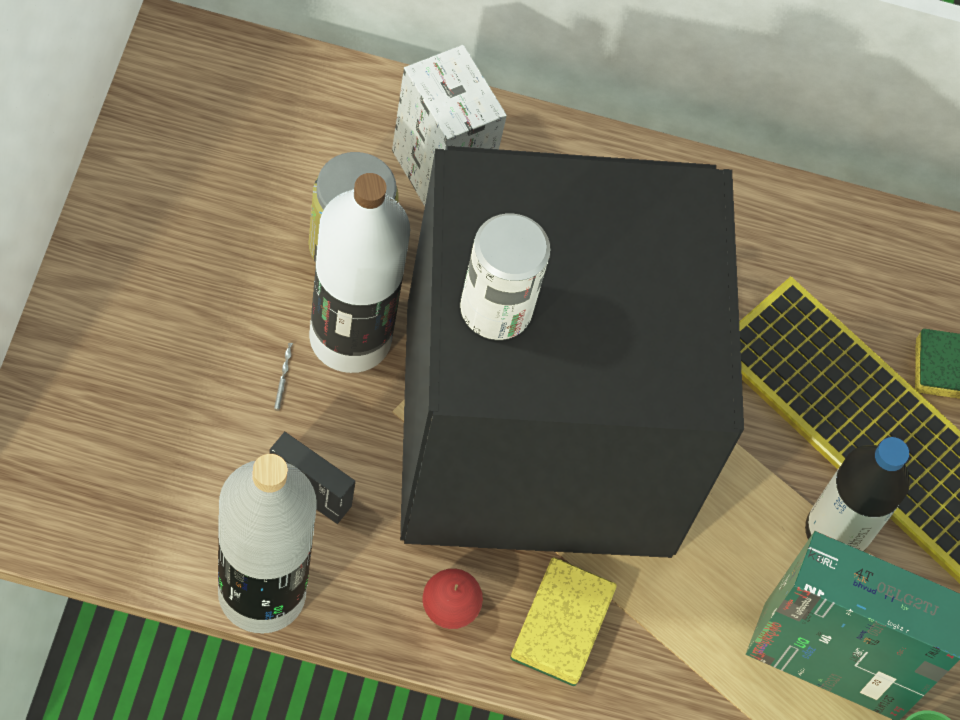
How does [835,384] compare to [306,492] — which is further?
[835,384]

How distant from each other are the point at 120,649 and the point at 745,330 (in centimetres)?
112.7

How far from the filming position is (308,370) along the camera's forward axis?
226.1cm

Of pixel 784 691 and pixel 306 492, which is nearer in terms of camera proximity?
pixel 306 492

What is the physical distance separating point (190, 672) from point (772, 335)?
1.088 m

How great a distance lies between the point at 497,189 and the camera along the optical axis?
79.17 inches

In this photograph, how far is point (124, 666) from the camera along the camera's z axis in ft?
9.803

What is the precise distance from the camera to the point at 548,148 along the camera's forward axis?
2.416 m

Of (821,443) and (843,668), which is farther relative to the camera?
(821,443)

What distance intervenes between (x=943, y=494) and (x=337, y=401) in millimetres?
645

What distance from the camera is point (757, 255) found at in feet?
7.825

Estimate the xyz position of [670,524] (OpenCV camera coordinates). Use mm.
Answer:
(189, 163, 2128)

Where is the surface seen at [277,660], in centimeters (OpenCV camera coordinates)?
(-28.4, 42.2, 301.7)

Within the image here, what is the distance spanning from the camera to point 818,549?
2.011 m

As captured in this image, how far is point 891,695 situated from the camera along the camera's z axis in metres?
2.112

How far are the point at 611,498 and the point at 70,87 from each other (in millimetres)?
696

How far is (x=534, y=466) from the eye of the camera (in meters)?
2.003

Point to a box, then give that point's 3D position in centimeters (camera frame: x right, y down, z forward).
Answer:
[443, 113], at (-3.8, -25.5, 222.2)
